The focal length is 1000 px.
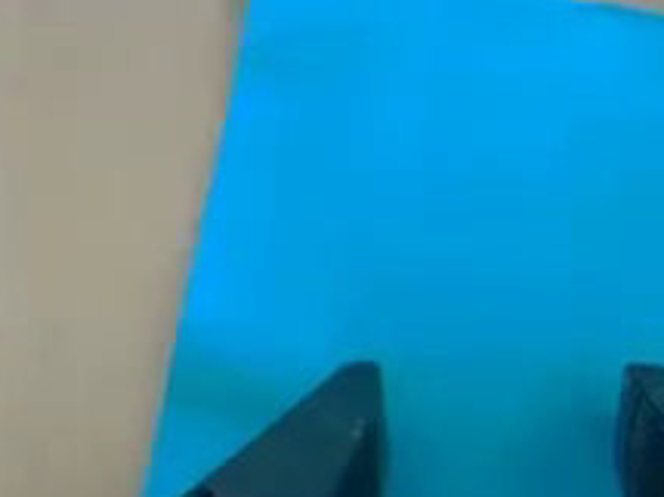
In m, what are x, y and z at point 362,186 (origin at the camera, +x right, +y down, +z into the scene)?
(0.003, -0.007, 0.110)

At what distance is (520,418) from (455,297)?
0.014 metres

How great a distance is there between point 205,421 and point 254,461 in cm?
2.6

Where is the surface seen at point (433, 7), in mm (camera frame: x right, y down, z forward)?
(12, -28, 115)

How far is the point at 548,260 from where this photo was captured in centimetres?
10.7

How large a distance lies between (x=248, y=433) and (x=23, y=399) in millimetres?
25

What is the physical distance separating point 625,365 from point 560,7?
42 mm

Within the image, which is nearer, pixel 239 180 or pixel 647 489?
pixel 647 489

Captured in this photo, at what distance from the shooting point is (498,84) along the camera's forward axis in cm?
11.2

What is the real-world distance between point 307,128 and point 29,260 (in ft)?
0.112

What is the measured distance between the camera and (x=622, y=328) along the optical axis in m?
0.105

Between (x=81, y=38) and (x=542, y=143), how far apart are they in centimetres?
5.5

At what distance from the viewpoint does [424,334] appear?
105 millimetres

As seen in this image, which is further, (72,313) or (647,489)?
(72,313)

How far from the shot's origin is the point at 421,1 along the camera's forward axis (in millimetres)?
115

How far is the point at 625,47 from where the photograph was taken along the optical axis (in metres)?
0.113

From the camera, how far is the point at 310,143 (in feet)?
0.364

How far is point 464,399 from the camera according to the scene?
0.104m

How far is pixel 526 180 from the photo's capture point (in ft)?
0.359

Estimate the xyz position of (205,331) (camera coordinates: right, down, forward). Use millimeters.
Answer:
(-13, 9, 107)
